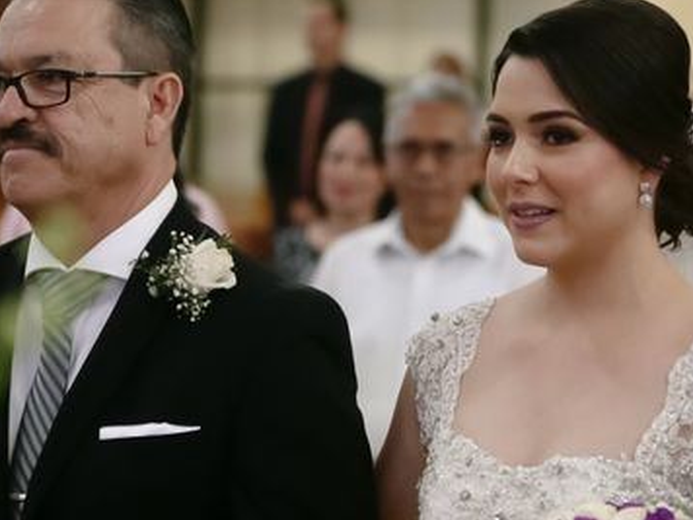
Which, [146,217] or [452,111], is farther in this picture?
[452,111]

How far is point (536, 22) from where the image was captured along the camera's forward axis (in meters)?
2.50

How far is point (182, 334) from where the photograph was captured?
2337 mm

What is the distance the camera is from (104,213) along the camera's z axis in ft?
7.79

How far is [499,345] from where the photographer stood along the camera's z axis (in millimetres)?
2658

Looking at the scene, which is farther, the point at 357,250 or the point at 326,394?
the point at 357,250

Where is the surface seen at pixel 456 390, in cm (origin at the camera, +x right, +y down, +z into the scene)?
(15, 18, 262)

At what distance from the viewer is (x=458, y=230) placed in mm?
5209

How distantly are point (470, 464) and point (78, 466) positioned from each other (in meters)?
0.53

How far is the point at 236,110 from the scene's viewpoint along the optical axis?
16.0 m

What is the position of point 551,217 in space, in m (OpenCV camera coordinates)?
(0.27, -0.06, 2.45)

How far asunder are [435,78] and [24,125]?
3240 mm

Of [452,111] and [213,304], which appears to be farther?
[452,111]

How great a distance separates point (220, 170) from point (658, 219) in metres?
13.6

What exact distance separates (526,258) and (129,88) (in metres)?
0.55

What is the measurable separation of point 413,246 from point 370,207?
1343mm

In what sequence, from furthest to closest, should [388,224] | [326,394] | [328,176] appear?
[328,176] > [388,224] > [326,394]

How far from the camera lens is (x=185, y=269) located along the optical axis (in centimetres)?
233

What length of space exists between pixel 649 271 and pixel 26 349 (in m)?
0.82

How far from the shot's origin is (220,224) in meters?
5.90

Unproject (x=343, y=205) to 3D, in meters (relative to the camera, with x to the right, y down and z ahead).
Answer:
(-0.01, -0.19, 6.52)

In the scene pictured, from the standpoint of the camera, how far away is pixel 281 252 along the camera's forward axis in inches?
267

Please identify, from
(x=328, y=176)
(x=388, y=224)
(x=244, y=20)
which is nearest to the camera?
(x=388, y=224)
